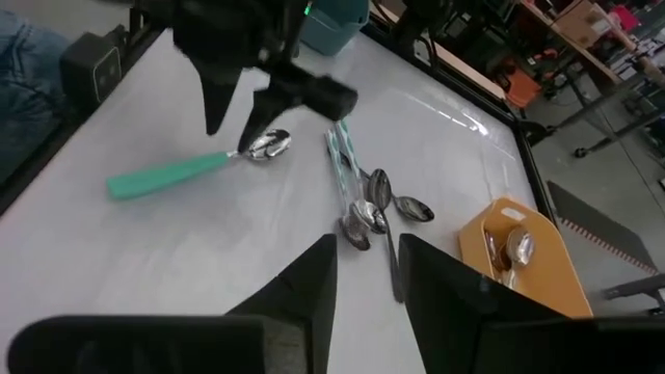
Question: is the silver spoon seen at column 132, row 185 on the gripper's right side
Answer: no

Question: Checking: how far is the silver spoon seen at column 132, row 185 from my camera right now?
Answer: around 284 millimetres

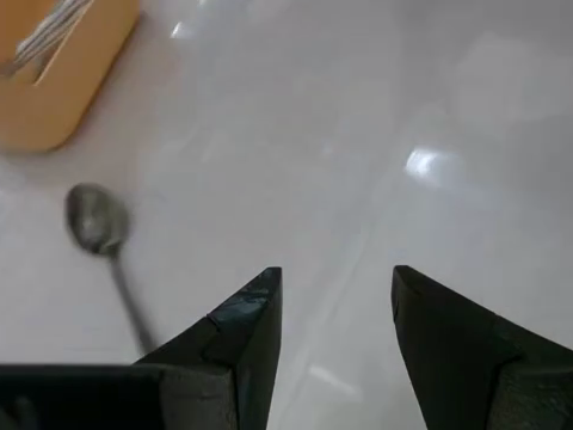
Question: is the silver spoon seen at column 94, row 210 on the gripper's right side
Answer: no

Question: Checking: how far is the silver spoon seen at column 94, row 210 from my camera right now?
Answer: around 262 millimetres

